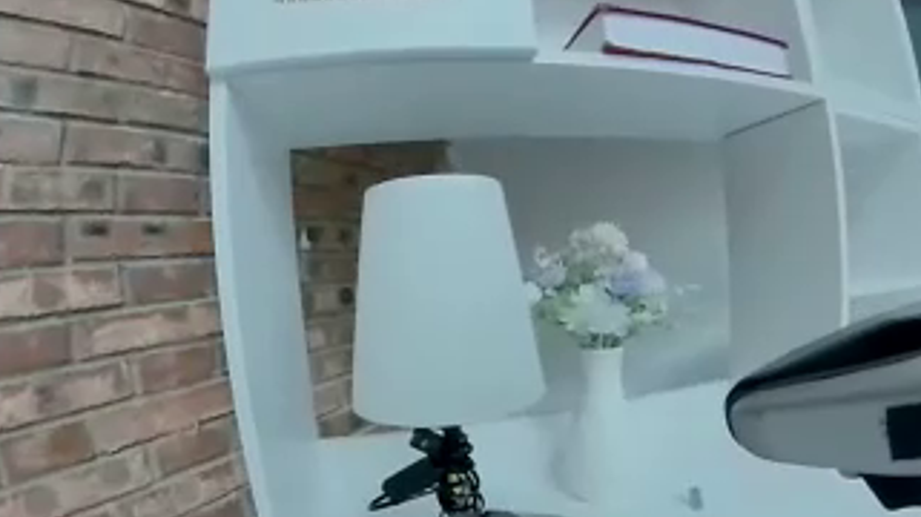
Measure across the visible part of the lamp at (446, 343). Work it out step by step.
Actual span: about 12.9 cm
Edges: (357, 343), (535, 343)
Span in pixels = 535 - 357 = 178 px
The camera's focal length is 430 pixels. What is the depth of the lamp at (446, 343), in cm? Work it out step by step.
Distance = focal length * actual span / span in pixels = 430 * 12.9 / 178 = 31.2 cm
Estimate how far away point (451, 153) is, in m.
1.07
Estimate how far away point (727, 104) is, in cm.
49.0
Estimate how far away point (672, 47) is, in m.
0.40
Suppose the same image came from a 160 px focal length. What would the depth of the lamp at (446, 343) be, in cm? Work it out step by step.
Distance = focal length * actual span / span in pixels = 160 * 12.9 / 178 = 11.6 cm
